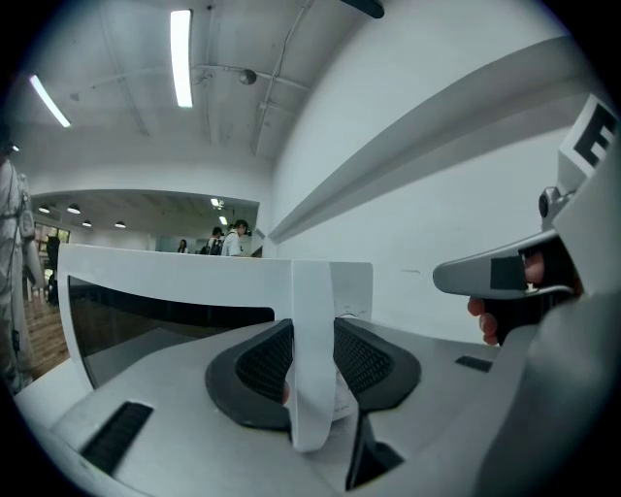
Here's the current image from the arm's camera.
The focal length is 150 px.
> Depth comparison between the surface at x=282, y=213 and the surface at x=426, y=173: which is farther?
the surface at x=282, y=213
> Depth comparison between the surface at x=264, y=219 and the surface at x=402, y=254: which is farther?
the surface at x=264, y=219
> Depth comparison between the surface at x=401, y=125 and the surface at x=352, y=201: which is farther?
the surface at x=352, y=201
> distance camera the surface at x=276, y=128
74.3 inches
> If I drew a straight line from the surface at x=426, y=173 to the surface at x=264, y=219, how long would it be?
97.0 inches
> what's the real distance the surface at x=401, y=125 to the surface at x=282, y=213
53.3 inches
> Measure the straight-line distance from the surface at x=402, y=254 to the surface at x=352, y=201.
16.7 inches
